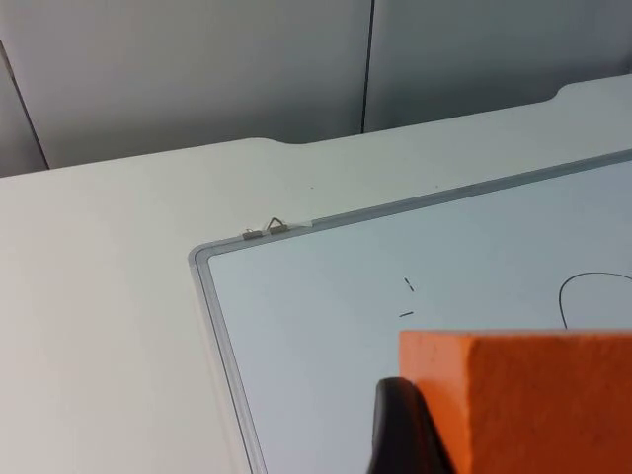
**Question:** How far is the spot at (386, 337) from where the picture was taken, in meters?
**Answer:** That's 0.512 meters.

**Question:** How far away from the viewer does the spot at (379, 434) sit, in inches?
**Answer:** It's 3.5 inches away.

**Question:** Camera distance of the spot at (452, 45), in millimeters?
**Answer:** About 761 millimeters.

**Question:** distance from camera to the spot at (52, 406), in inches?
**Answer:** Looks like 18.5 inches.

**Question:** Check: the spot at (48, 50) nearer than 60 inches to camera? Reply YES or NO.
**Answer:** YES

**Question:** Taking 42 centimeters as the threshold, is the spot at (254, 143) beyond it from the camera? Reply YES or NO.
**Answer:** YES

